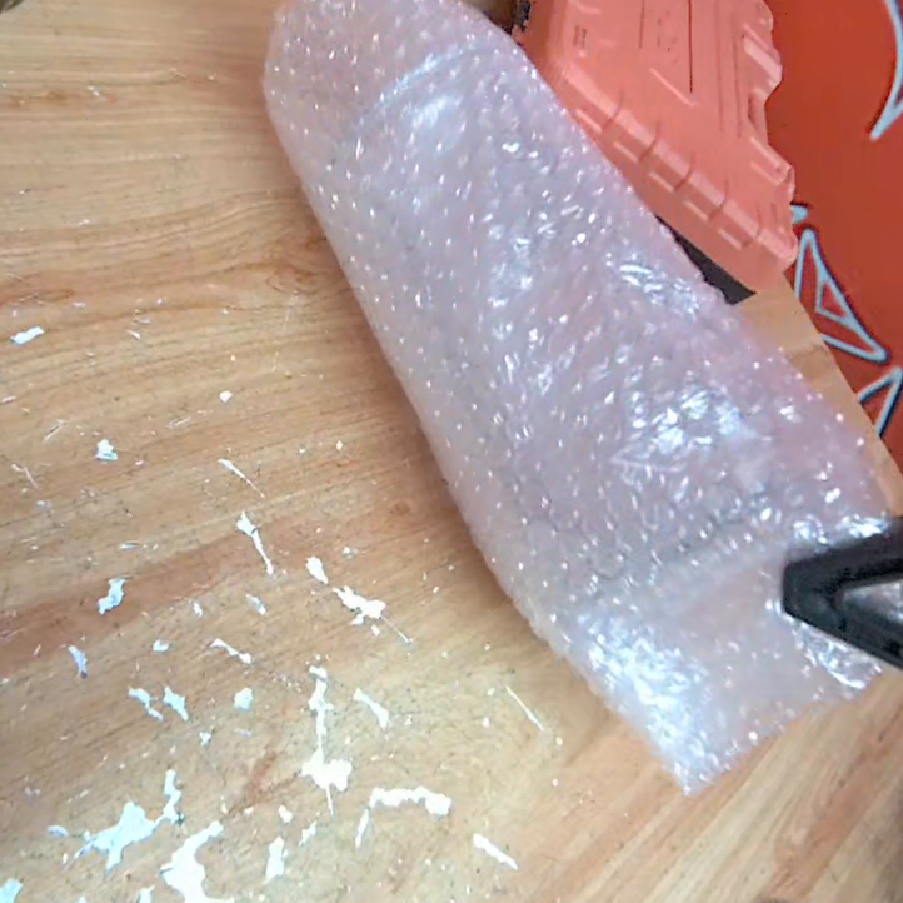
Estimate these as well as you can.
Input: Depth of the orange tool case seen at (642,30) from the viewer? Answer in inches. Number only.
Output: 18.4
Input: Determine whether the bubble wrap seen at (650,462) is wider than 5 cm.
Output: yes
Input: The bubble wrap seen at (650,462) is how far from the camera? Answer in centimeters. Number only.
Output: 26.4
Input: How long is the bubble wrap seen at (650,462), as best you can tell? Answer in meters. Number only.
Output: 0.284
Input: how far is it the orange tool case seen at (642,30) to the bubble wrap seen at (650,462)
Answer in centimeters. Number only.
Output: 31.2
